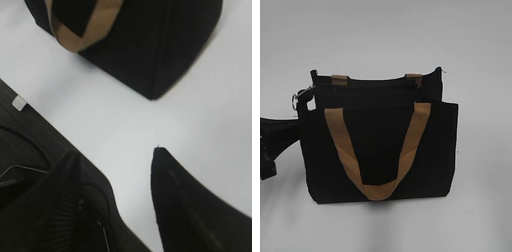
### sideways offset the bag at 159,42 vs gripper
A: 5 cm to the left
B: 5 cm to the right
B

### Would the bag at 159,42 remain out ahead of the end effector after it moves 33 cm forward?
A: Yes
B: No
B

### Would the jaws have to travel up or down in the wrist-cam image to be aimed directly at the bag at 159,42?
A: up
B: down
A

